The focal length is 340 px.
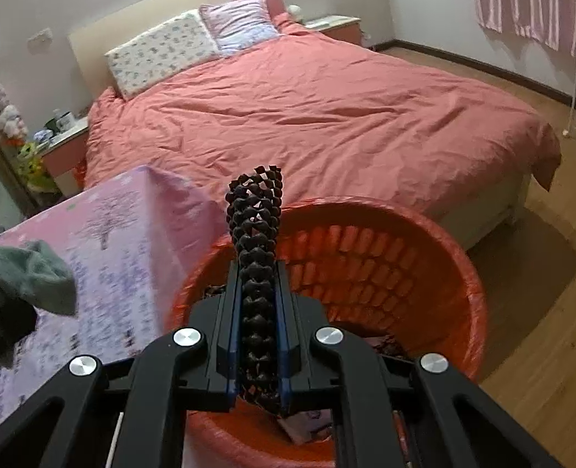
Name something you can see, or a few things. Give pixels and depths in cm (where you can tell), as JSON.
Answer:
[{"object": "round orange plastic basket", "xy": [451, 269], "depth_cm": 27.2}, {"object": "black honeycomb mesh strip", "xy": [256, 259]}]

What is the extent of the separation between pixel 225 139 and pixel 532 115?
1.004m

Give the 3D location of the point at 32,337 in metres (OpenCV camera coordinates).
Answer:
(-0.276, 0.128, 0.285)

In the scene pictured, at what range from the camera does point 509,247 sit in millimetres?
1027

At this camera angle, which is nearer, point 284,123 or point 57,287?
point 57,287

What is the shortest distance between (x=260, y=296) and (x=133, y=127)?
1556 millimetres

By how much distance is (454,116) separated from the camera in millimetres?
851

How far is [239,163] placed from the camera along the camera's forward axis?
93.8cm

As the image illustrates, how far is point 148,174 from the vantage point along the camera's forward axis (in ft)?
1.605

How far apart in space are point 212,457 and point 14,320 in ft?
0.583

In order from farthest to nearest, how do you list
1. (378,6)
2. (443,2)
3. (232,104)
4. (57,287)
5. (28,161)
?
(378,6), (443,2), (28,161), (232,104), (57,287)

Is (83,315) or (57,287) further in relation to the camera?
(83,315)

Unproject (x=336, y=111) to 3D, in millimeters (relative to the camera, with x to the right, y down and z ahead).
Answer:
(162, -392, 1036)

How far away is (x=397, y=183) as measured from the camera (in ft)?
2.308

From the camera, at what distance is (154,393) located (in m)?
0.058

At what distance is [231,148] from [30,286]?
0.951 m

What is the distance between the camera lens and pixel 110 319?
291 mm

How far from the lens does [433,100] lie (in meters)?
0.937
